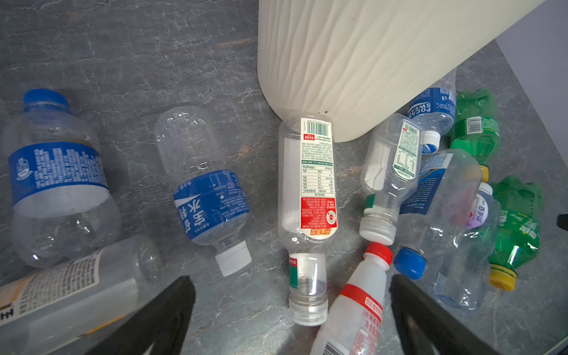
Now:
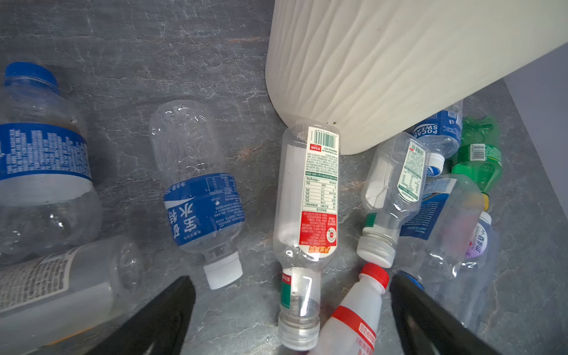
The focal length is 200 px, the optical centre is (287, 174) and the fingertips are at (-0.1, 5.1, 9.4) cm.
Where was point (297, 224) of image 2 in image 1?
[298, 210]
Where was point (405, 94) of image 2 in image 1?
[387, 76]
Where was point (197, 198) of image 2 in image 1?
[203, 194]
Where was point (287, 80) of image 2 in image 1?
[277, 76]
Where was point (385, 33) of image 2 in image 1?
[358, 20]
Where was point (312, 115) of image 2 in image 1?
[304, 107]
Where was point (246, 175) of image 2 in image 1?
[248, 171]
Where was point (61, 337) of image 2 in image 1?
[97, 326]
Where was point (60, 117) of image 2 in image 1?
[75, 134]
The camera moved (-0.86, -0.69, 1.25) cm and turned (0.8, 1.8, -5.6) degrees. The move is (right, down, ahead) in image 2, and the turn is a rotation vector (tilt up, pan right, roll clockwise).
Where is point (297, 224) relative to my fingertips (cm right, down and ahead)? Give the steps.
Match in image 1: (298, 210)
Lens distortion: small, but non-square pixels can throw off triangulation
Estimated depth: about 18.9 cm
Right of the camera: about 0.9 cm
Down from the camera: about 4.4 cm
From the fingertips = (right, down, depth) - fingertips = (0.9, 4.4, 18.9) - (-0.1, 5.1, 9.4) = (1.0, -0.7, 9.5) cm
Would closing now pinch that exact spot? no
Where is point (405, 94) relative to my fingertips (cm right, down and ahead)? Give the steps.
Match in image 1: (387, 76)
Lens distortion: small
With the camera's turn undone = (387, 76) rotated by (-0.8, -1.8, 5.6) degrees = (387, 91)
Disparity in x = 387 - 405 = -18 px
Pixels from centre = 387 - 287 = 100 px
Depth = (focal length * move right - pixels from centre * move ahead) / disparity = (200 * (-0.86) - 100 * 1.25) / (-18) = (-172 - 125) / (-18) = -297 / (-18) = 16.5 cm
Right of the camera: about 9.7 cm
Down from the camera: about -6.2 cm
From the fingertips = (right, down, depth) - fingertips = (9.7, -6.2, 16.5) - (-0.1, 5.1, 9.4) = (9.8, -11.3, 7.1) cm
Would closing now pinch that exact spot? no
